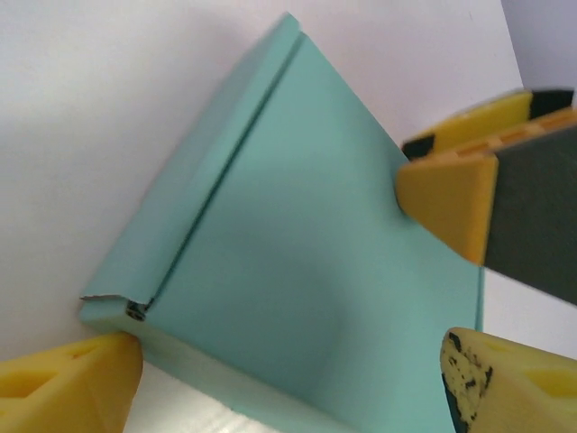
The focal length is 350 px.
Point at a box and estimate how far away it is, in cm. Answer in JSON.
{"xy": [271, 277], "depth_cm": 9.5}
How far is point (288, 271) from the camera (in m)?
0.099
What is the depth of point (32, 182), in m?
0.095
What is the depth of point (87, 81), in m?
0.109
